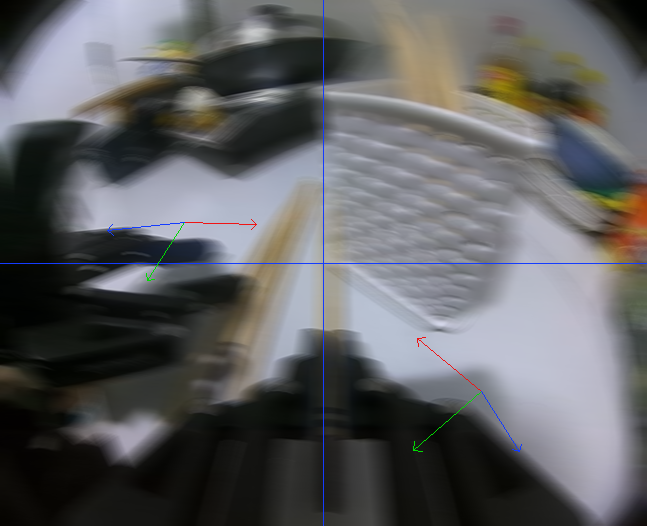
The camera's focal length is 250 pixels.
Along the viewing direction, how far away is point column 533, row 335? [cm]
roughly 12.3 cm
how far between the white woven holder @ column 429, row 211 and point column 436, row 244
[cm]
roughly 1.6 cm
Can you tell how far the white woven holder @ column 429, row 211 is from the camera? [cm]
roughly 9.2 cm
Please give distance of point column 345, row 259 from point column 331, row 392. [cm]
roughly 8.6 cm
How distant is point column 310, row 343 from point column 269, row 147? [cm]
roughly 31.7 cm
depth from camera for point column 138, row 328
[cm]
roughly 8.0 cm
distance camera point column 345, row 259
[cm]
roughly 16.5 cm
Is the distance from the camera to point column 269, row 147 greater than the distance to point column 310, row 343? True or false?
true
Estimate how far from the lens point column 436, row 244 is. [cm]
roughly 10.0 cm
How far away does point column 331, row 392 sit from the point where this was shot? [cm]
roughly 11.3 cm
